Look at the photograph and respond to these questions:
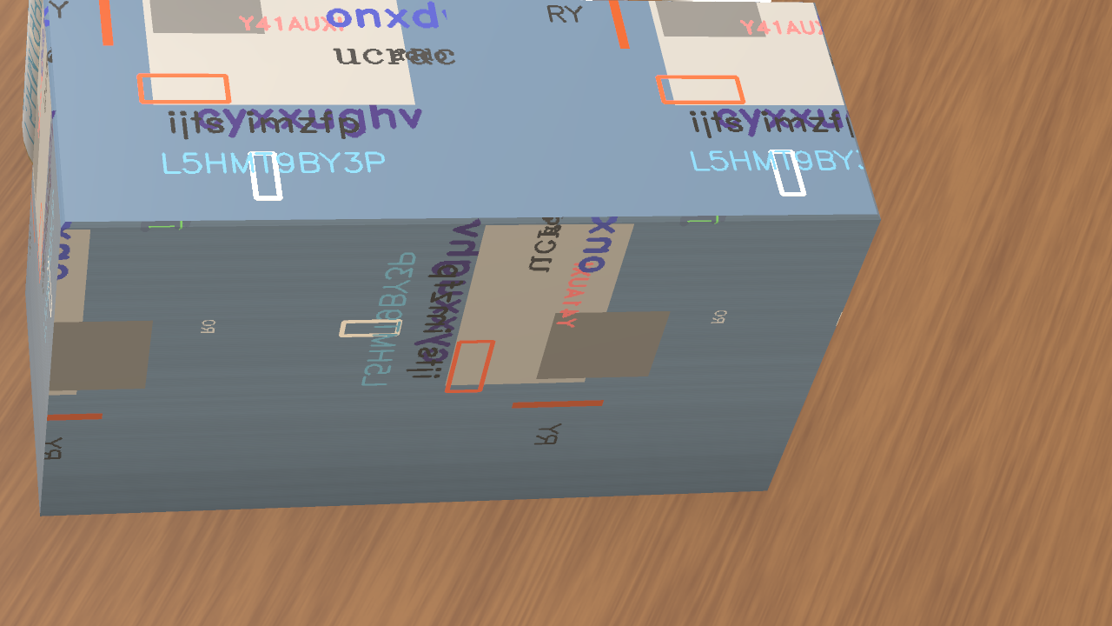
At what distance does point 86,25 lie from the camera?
0.550 metres

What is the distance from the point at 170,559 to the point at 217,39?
113mm

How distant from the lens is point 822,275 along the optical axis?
22.39 inches

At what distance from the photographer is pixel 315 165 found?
0.538 metres

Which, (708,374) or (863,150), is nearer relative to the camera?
(708,374)

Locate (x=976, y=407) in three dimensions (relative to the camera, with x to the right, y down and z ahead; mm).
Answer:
(99, 22, 658)

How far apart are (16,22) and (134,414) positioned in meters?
0.150

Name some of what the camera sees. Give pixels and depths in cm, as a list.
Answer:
- box [430,249]: 54.1 cm

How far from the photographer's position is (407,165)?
54.2cm

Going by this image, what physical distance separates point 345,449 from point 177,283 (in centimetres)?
6.9

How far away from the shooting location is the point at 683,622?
60.4 cm

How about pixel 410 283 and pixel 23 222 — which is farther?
pixel 23 222

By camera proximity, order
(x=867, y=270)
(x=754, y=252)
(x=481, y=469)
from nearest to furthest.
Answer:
(x=754, y=252)
(x=481, y=469)
(x=867, y=270)

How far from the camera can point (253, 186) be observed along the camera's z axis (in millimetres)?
532

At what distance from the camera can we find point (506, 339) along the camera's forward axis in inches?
22.37

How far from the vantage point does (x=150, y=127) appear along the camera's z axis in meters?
0.536

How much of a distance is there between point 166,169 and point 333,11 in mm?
56

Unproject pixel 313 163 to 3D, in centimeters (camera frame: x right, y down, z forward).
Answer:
(-4.7, -2.9, 53.8)
